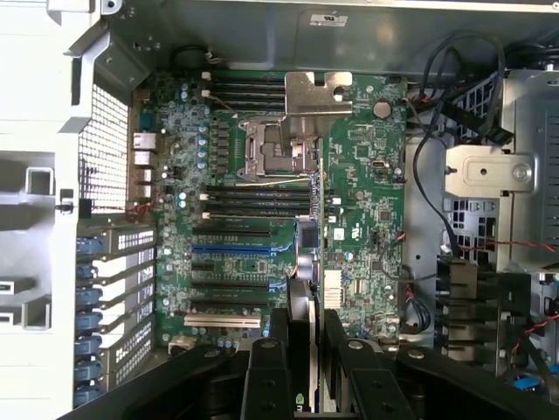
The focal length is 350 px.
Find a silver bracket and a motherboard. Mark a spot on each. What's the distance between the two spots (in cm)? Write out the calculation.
Silver bracket: pixel (484, 172), depth ≈ 32.2 cm
Motherboard: pixel (241, 187), depth ≈ 39.4 cm
Difference in the image plane ≈ 23.6 cm
Depth difference = 39.4 - 32.2 = 7.2 cm
Distance = √(difference in the image plane² + depth difference²) = √(23.6² + 7.2²) = 24.7 cm
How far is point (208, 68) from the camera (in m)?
0.390
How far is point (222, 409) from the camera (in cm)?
10.3
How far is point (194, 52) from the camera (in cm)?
35.7
